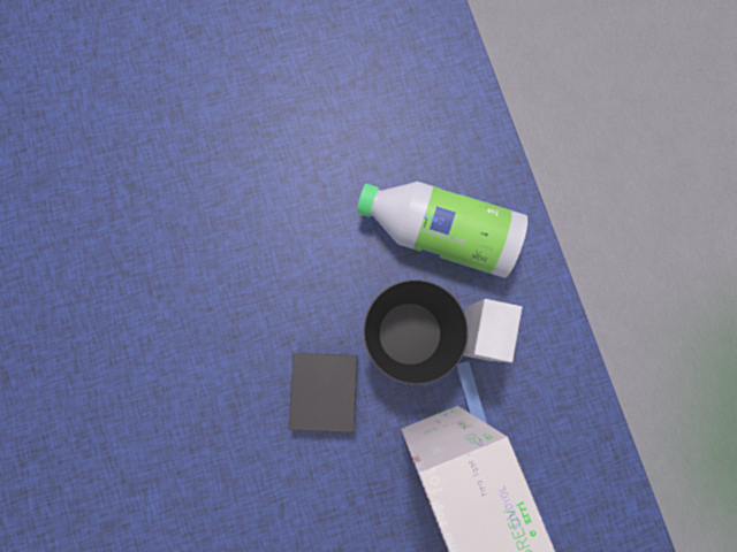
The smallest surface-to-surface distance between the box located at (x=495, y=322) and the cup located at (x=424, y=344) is 0.2 inches.
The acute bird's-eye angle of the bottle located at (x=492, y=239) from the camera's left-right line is 18°.
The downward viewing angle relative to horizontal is 82°.
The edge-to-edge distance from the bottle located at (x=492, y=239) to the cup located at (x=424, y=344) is 1.6 inches.
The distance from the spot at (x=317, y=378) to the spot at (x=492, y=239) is 8.2 inches.
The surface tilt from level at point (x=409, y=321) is 0°.
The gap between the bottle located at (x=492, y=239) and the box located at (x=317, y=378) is 4.5 inches.
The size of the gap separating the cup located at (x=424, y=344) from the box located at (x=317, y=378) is 0.8 inches.
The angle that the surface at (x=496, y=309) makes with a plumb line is 90°.
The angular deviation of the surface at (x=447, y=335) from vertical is 12°.
